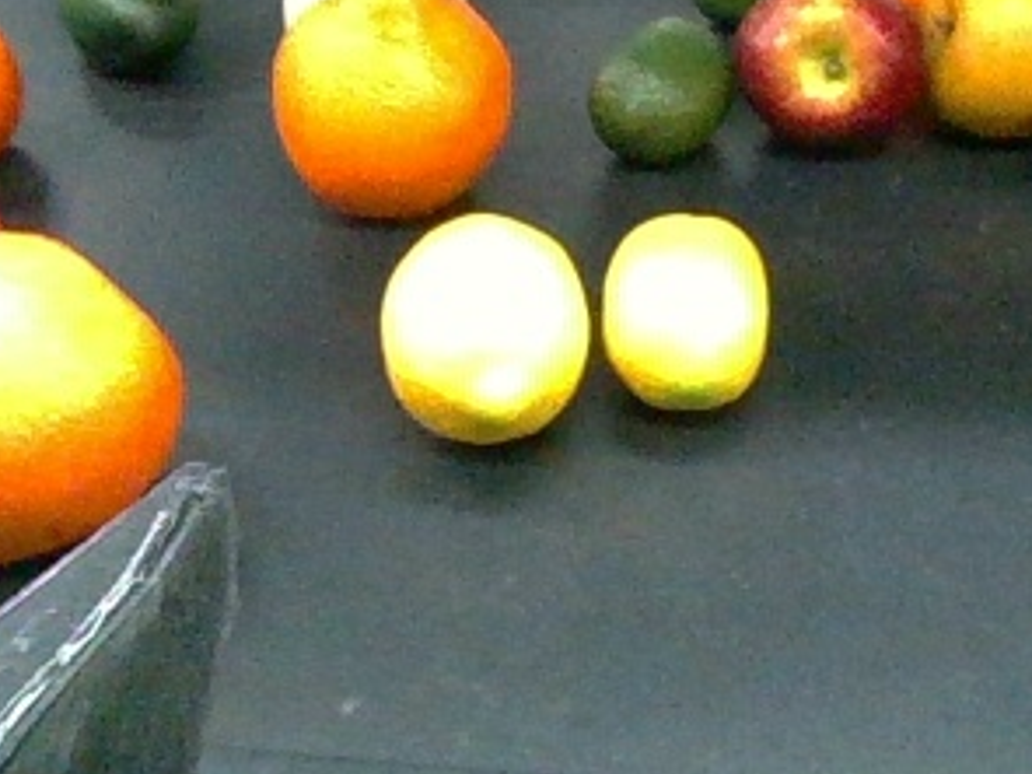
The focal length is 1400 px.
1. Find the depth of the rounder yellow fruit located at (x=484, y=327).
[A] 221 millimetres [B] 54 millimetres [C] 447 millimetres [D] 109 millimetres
[C] 447 millimetres
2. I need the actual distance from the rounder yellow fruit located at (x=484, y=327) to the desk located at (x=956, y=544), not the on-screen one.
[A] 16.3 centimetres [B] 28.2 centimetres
[A] 16.3 centimetres
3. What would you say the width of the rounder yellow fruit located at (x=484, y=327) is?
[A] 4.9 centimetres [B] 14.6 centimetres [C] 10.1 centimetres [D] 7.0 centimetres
[D] 7.0 centimetres
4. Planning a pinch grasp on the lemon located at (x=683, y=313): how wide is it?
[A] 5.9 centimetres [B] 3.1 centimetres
[A] 5.9 centimetres
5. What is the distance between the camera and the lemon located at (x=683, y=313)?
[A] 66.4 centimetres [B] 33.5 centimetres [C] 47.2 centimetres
[C] 47.2 centimetres
